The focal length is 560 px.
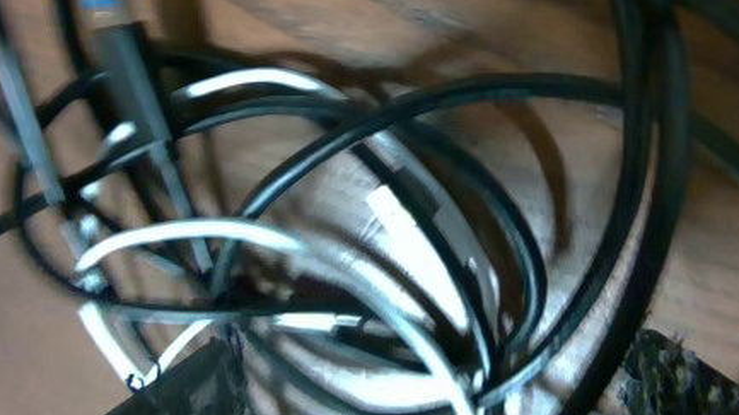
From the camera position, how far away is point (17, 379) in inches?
8.47

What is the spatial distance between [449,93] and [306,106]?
0.110 feet

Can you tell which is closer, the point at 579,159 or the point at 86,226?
the point at 579,159

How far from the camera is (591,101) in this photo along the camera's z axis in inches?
4.26

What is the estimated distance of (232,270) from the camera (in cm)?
15.5

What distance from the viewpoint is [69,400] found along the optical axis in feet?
0.683

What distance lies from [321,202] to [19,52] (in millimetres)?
99

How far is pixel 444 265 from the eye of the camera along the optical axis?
0.123 meters

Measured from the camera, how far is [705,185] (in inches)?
4.25

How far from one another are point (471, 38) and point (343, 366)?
0.310ft

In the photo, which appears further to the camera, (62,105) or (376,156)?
(62,105)

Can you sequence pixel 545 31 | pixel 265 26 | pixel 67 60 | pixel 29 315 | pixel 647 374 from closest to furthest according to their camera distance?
pixel 647 374 < pixel 545 31 < pixel 265 26 < pixel 67 60 < pixel 29 315

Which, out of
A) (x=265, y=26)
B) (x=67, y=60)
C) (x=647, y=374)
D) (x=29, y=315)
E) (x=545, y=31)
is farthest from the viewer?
(x=29, y=315)

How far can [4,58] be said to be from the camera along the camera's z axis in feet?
0.496

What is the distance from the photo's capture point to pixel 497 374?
0.130 metres

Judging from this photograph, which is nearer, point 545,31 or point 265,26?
point 545,31

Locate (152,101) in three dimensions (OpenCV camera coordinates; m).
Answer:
(-0.050, -0.025, 0.132)

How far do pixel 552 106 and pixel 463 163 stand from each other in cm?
2.2

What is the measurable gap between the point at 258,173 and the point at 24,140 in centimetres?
5.7

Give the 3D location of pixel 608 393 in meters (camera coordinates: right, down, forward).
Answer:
(0.058, 0.045, 0.131)

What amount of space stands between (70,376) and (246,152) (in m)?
0.117

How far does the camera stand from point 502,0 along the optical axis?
0.367 ft

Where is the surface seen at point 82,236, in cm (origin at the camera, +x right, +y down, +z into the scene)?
(-7.5, 0.7, 15.2)
